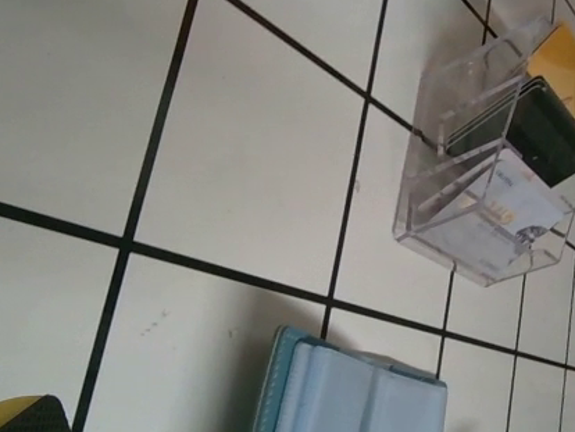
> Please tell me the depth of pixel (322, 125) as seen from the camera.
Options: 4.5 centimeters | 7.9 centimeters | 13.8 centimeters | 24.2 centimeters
24.2 centimeters
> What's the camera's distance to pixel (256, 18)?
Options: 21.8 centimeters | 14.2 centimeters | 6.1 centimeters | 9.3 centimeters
21.8 centimeters
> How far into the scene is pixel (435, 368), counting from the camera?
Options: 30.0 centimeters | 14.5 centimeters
30.0 centimeters
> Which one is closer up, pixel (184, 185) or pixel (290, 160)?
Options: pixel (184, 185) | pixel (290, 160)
pixel (184, 185)
